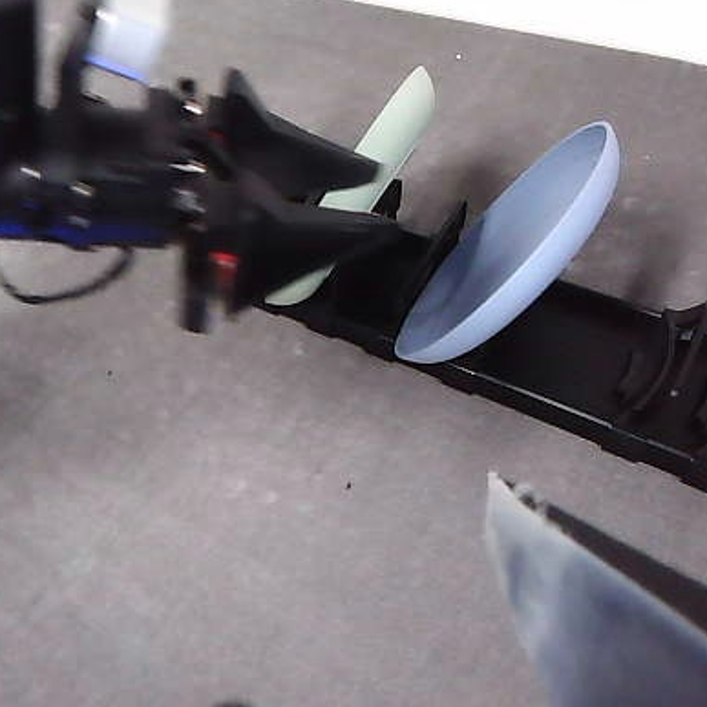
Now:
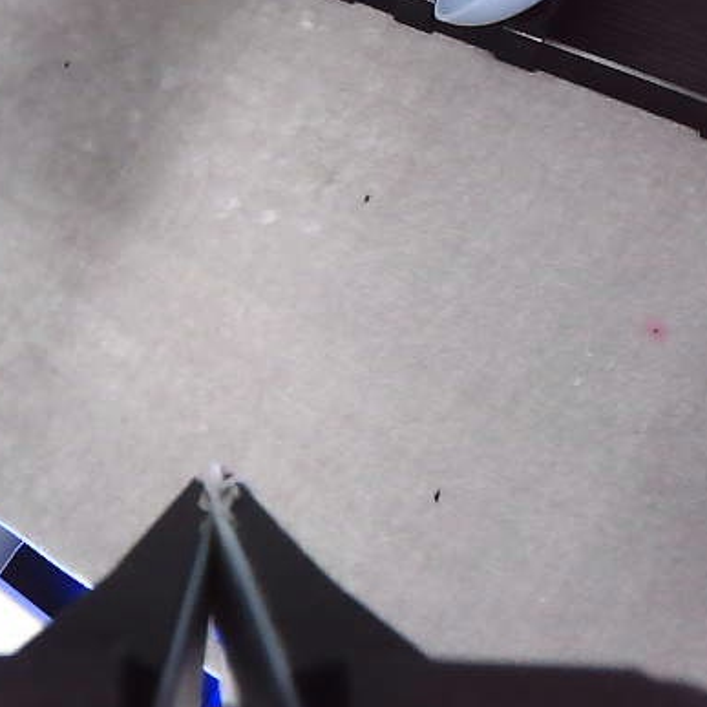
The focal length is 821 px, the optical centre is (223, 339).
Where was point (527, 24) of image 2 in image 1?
[466, 362]
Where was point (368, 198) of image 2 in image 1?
[349, 485]
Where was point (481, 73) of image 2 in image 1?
[432, 394]
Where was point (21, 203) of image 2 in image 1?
[65, 481]
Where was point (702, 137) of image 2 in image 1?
[603, 450]
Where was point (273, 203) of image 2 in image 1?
[273, 487]
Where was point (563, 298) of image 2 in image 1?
hidden
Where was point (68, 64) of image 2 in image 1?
[111, 372]
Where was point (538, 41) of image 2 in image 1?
[474, 374]
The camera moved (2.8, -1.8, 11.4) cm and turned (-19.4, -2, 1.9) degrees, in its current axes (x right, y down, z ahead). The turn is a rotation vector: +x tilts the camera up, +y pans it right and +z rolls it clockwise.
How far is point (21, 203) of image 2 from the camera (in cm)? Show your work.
Match in image 1: (65, 481)
Lens distortion: small
With the camera's turn undone = (65, 481) rotated by (19.4, 2, -1.9) degrees = (95, 205)
Parallax in x = 95 - 21 = 74 px
Pixels from centre = 95 - 223 = -128 px
Depth = (focal length * move right - pixels from centre * move ahead) / parallax = (821 * 2.8 - (-128) * 11.4) / 74 = (2298.8 - (-1459.2)) / 74 = 3758 / 74 = 50.8 cm
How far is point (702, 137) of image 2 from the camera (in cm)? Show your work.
Match in image 1: (603, 450)
Lens distortion: small
With the camera's turn undone = (603, 450) rotated by (19.4, 2, -1.9) degrees = (643, 155)
Parallax in x = 643 - 702 = -59 px
Pixels from centre = 643 - 223 = 420 px
Depth = (focal length * move right - pixels from centre * move ahead) / parallax = (821 * 2.8 - 420 * 11.4) / (-59) = (2298.8 - 4788) / (-59) = -2489.2 / (-59) = 42.2 cm
